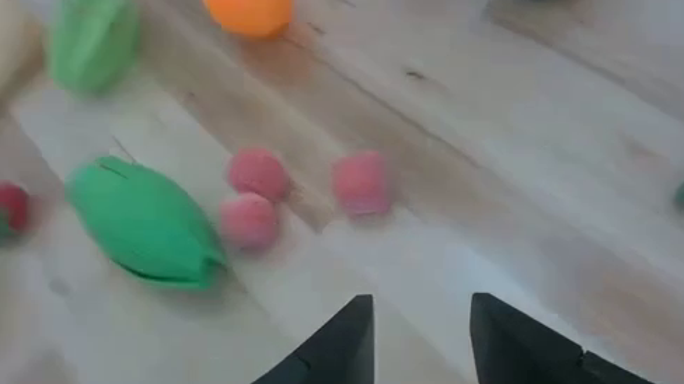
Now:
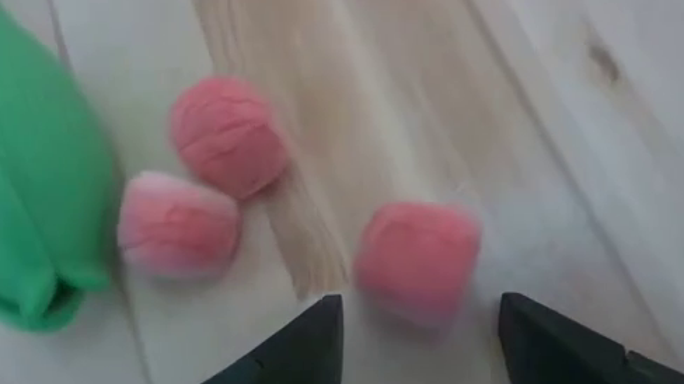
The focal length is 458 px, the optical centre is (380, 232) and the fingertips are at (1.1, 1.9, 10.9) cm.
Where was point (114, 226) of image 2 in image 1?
[213, 228]
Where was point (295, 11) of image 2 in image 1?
[260, 114]
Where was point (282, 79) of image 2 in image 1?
[268, 145]
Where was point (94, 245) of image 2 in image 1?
[210, 238]
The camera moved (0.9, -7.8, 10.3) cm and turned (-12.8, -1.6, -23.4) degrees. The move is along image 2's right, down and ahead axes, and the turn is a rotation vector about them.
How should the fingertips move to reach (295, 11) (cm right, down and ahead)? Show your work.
Match in image 1: (260, 114)
Lens distortion: small
Without the rotation = (260, 114) rotated by (12.8, 1.6, 23.4) degrees = (346, -41)
Disparity in y = -41 − 11 = -52 px
Pixels from centre = -41 − 232 = -273 px
Depth = (focal length × move down − pixels from centre × move ahead) / disparity = (458 × (-7.8) − (-273) × 10.3) / (-52) = (-3572.4 − (-2811.9)) / (-52) = -760.5 / (-52) = 14.6 cm
Right of the camera = (x − centre x) × depth / focal length = (295 − 380) × 14.6 / 458 = -2.7 cm
Down from the camera = (y − centre y) × depth / focal length = (11 − 232) × 14.6 / 458 = -7.0 cm
Offset = (right, down, depth) − fingertips = (-2.7, -7.0, 14.6) − (1.1, 1.9, 10.9) = (-3.8, -8.9, 3.7) cm
If I closed now, would that point be between the fingertips? no
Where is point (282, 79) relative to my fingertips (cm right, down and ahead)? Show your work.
Match in image 1: (268, 145)
Lens distortion: small
Without the rotation = (268, 145) rotated by (12.8, 1.6, 23.4) degrees = (341, -3)
Disparity in y = -3 − 79 = -82 px
Pixels from centre = -3 − 232 = -235 px
Depth = (focal length × move down − pixels from centre × move ahead) / disparity = (458 × (-7.8) − (-235) × 10.3) / (-82) = (-3572.4 − (-2420.5)) / (-82) = -1151.9 / (-82) = 14.0 cm
Right of the camera = (x − centre x) × depth / focal length = (282 − 380) × 14.0 / 458 = -3.0 cm
Down from the camera = (y − centre y) × depth / focal length = (79 − 232) × 14.0 / 458 = -4.7 cm
Offset = (right, down, depth) − fingertips = (-3.0, -4.7, 14.0) − (1.1, 1.9, 10.9) = (-4.1, -6.6, 3.1) cm
If I closed now, would that point be between the fingertips? no
